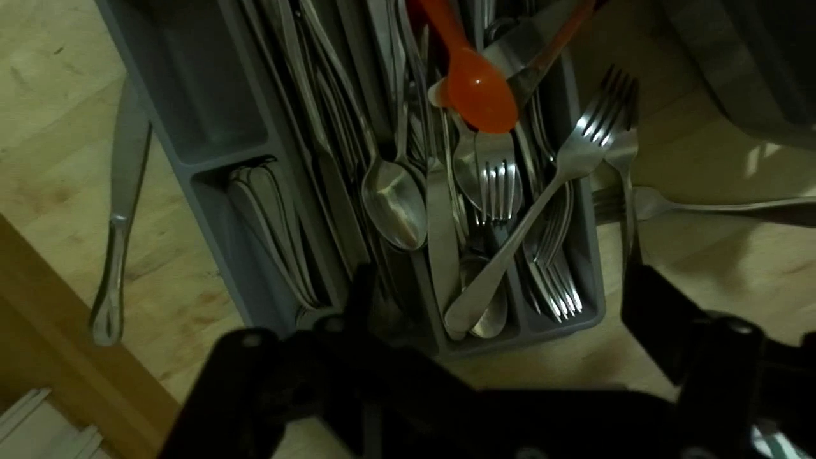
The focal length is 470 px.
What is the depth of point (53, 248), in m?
0.366
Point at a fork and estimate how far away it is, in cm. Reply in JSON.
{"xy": [584, 148], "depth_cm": 29.5}
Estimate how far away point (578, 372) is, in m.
0.413
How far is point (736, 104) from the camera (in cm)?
26.4
